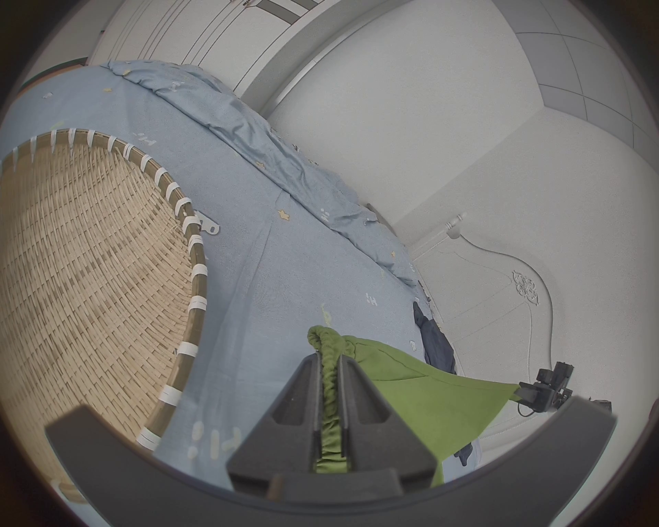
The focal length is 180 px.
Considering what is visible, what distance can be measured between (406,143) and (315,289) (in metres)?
1.566

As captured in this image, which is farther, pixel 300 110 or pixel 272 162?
pixel 300 110

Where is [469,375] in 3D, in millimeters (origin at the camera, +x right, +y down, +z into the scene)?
(708, 564, 660)

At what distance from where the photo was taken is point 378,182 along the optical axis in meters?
1.490

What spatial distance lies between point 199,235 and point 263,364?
0.144m

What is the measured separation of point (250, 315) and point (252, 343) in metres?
0.034

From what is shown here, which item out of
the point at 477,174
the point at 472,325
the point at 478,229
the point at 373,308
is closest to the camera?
the point at 373,308

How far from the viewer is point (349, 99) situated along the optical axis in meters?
1.030

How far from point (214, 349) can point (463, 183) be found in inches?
76.95

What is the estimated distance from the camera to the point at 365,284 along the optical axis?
0.487m

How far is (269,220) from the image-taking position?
0.331 meters

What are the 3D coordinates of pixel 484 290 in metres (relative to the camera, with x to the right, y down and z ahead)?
(0.878, 0.150, 0.809)

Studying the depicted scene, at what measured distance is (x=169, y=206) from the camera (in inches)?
4.73

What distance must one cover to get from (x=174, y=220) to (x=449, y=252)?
1.377 meters

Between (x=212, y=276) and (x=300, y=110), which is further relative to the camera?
(x=300, y=110)

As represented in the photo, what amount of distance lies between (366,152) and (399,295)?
1228 mm

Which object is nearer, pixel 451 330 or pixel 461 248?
pixel 451 330

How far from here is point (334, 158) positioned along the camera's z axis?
4.392ft

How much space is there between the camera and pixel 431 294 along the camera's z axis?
1.063 meters

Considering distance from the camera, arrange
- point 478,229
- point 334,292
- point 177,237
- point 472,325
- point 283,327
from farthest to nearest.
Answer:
point 478,229, point 472,325, point 334,292, point 283,327, point 177,237

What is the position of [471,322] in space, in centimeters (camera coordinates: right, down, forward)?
(77.8, 32.2, 79.0)

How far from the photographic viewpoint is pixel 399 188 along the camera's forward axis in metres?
1.534

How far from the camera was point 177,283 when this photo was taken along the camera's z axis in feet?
0.408
